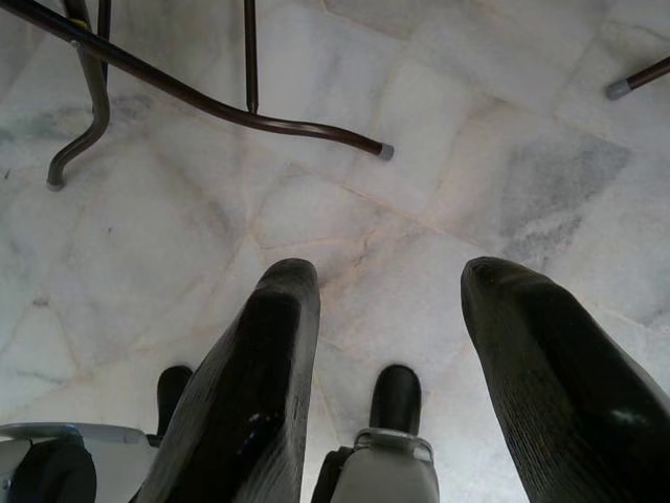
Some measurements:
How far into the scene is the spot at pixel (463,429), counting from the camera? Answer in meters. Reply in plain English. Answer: Seen from the camera, the spot at pixel (463,429) lies at a depth of 0.621 m.
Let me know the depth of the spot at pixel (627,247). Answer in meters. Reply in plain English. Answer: The z-distance from the camera to the spot at pixel (627,247) is 0.644 m.
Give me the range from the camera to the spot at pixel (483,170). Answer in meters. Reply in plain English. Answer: The spot at pixel (483,170) is at a depth of 0.701 m.
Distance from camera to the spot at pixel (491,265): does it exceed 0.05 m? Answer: Yep.
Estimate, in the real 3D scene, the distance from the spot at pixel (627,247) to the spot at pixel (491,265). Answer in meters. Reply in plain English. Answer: The 3D distance between the spot at pixel (627,247) and the spot at pixel (491,265) comes to 0.687 m.
